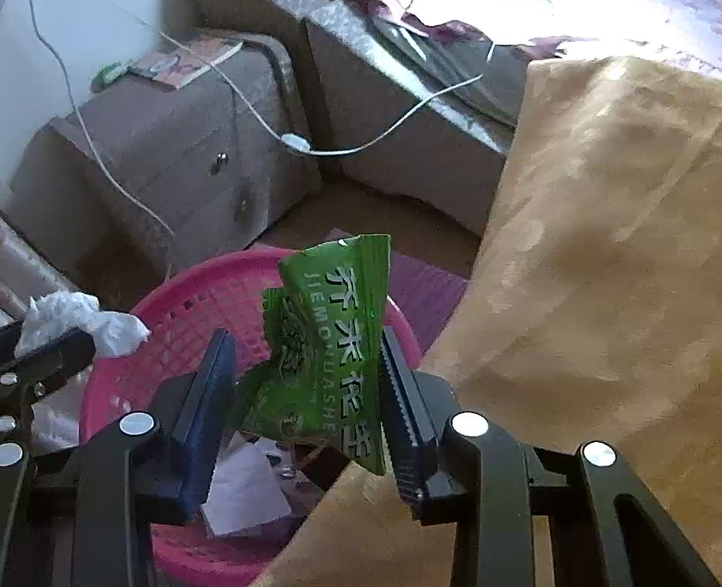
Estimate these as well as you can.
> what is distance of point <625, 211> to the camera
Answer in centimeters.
18.8 cm
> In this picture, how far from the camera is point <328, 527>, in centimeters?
13.8 cm
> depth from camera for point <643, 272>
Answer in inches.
6.7 in
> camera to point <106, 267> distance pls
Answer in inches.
42.1 in
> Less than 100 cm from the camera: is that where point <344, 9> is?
yep
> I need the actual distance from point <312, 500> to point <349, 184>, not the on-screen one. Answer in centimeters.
90.6 cm
